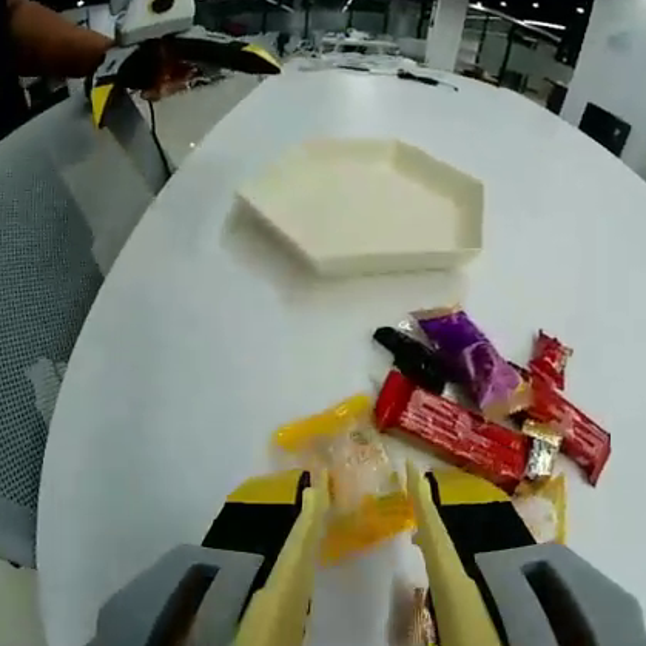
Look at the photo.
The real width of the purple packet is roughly 1.0 in.
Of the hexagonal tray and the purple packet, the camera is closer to the purple packet.
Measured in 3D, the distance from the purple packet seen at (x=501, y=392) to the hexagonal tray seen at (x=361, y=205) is 8.0 in.
